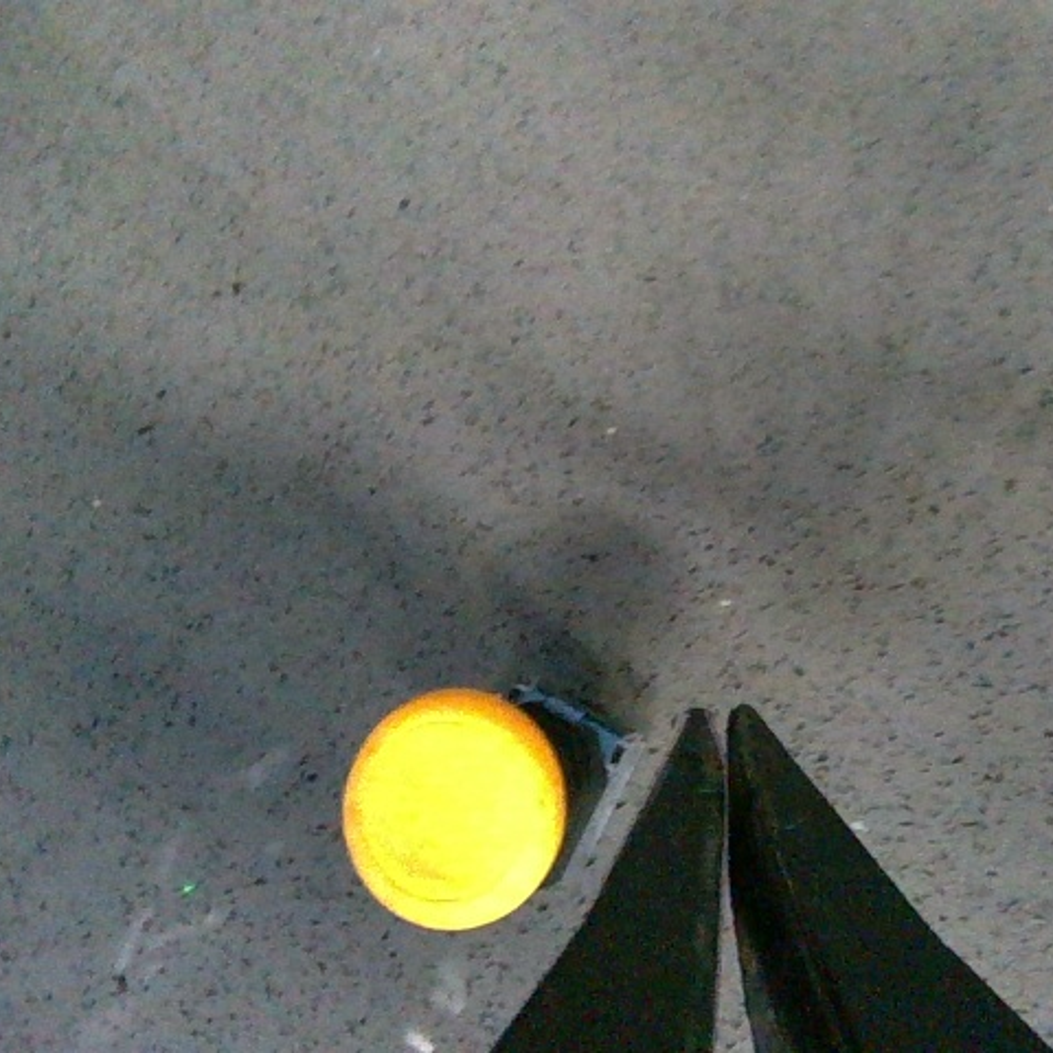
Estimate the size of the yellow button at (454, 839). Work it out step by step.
Physical size ≈ 3.5 cm
Opposite edges: (454, 689), (454, 929)
Size in the image = 929 − 689 = 240 px
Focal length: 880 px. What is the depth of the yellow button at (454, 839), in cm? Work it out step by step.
Depth = focal length × physical size ÷ size in the image = 880 × 3.5 ÷ 240 = 12.8 cm
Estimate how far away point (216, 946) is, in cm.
21.1
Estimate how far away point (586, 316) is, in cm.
22.5
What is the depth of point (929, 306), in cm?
21.2
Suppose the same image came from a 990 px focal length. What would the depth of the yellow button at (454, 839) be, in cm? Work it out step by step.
Depth = focal length × physical size ÷ size in the image = 990 × 3.5 ÷ 240 = 14.4 cm
